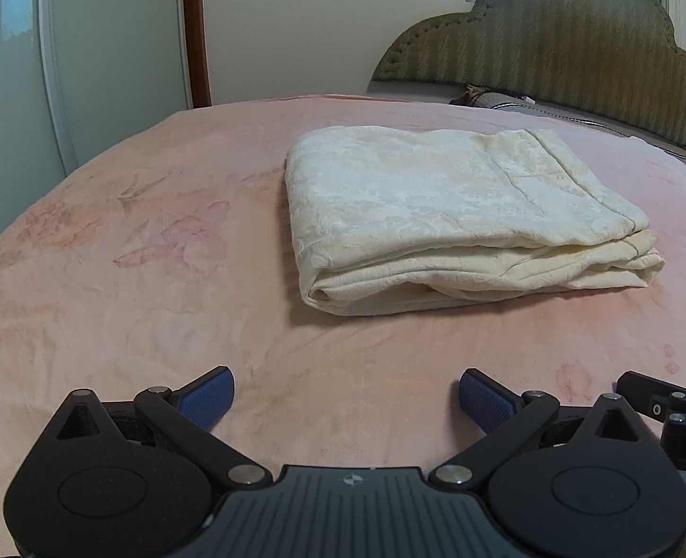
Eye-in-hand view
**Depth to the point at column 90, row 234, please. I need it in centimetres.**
25.4 cm

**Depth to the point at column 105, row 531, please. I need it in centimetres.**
3.7 cm

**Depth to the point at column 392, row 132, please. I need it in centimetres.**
30.9 cm

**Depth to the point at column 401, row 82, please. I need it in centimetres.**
119.6 cm

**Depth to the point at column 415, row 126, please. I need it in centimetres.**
47.1 cm

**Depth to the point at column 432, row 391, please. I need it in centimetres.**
15.3 cm

